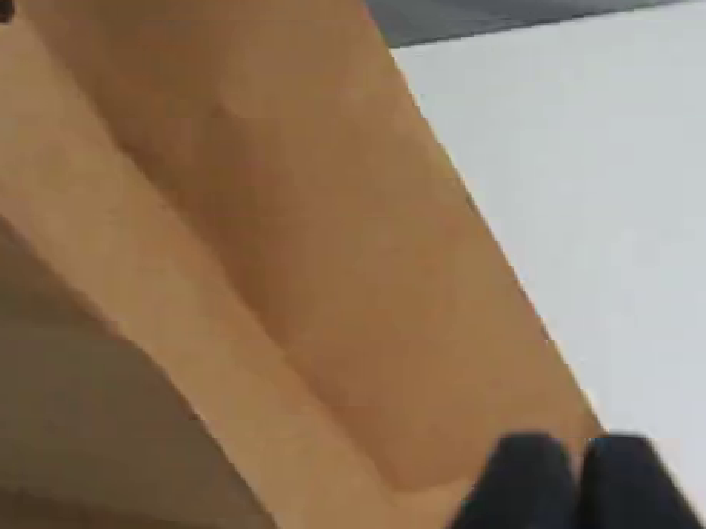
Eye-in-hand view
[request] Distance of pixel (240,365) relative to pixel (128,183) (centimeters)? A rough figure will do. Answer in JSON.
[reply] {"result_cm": 6}
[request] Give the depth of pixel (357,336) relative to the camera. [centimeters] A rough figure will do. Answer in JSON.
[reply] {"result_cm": 41}
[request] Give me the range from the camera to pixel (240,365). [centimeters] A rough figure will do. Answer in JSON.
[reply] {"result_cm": 37}
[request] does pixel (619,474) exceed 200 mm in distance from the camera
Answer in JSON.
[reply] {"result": false}
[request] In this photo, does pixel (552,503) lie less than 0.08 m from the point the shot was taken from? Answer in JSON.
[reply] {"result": false}
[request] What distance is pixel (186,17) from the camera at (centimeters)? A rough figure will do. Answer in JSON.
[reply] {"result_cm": 34}
